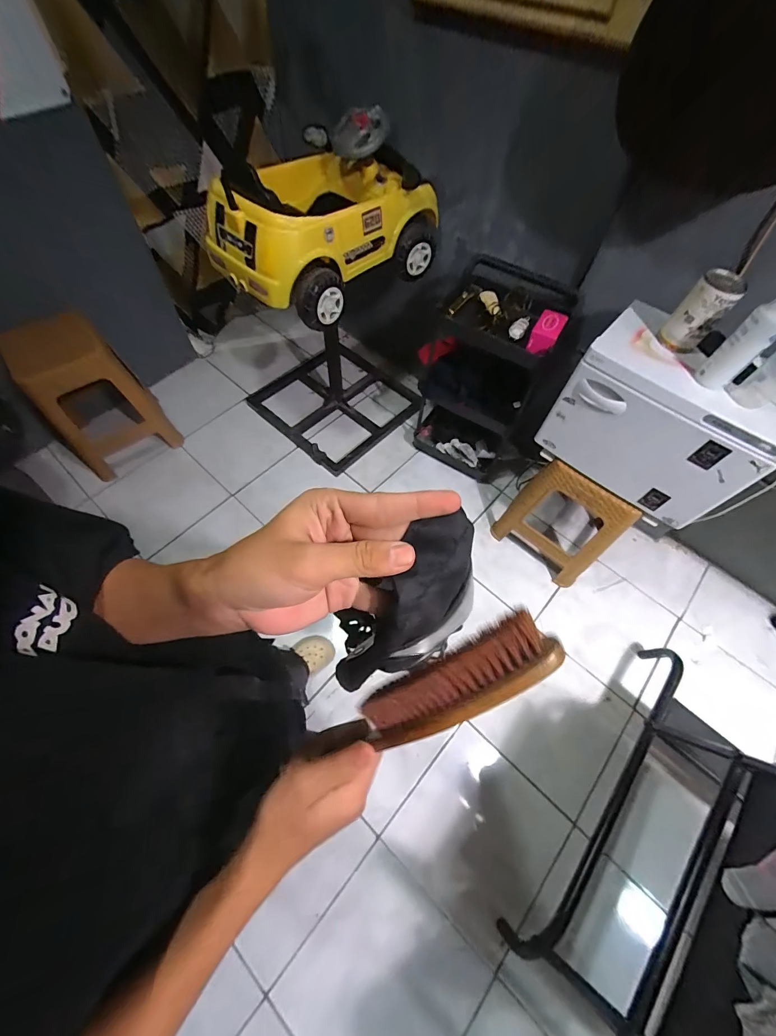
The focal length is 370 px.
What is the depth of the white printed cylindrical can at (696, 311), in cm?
81.1
